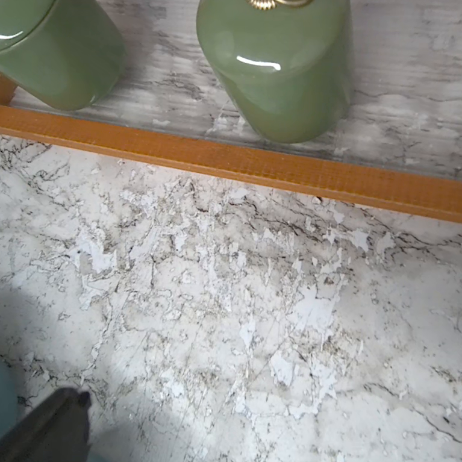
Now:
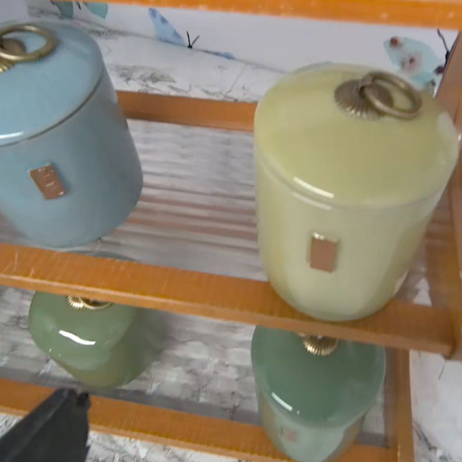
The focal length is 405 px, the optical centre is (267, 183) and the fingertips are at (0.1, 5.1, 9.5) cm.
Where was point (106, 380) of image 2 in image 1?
[289, 132]
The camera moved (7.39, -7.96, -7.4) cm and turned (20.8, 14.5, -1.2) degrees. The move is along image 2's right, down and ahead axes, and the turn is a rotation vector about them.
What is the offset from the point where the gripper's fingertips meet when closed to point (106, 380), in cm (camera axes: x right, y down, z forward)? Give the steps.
Match in image 1: (289, 132)
Lens distortion: small, but non-square pixels can throw off triangulation
Depth by eye ≈ 29.2 cm
Right of the camera ≈ -11.6 cm
Down from the camera ≈ 13.3 cm
From the fingertips = (right, down, depth) − fingertips = (-11.6, 13.3, 29.2) − (0.1, 5.1, 9.5) = (-11.7, 8.2, 19.7) cm
Between the fingers? no
